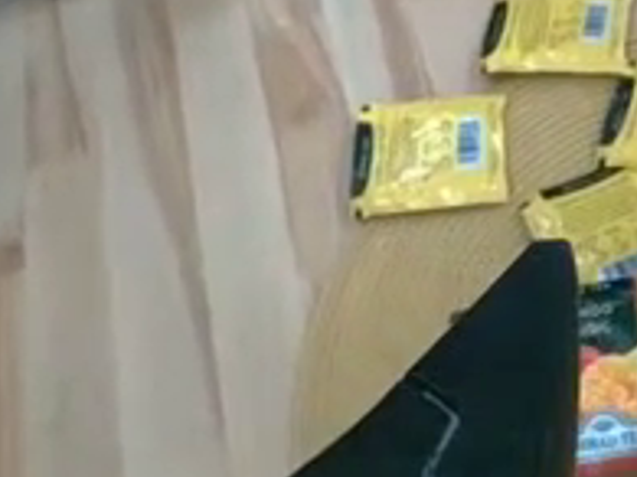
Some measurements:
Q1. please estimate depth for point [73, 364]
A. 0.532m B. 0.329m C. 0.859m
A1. A

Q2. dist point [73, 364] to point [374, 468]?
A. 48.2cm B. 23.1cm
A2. A

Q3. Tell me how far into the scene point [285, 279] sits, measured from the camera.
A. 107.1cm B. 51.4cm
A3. B

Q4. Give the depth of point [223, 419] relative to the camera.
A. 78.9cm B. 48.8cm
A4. B

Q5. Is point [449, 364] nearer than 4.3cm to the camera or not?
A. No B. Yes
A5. A

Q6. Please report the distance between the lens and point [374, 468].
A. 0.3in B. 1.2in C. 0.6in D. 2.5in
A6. D

